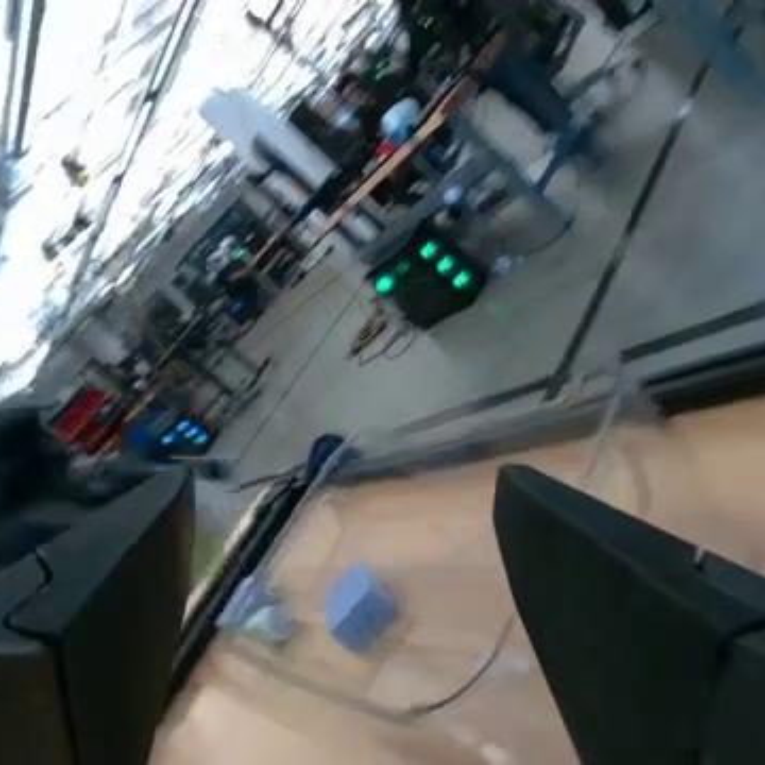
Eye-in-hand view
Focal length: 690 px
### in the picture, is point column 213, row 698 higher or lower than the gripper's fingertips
lower

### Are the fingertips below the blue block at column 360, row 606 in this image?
no

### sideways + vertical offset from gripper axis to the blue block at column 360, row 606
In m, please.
right by 0.041 m / down by 0.277 m

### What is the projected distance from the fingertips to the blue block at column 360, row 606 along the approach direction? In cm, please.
31.7 cm

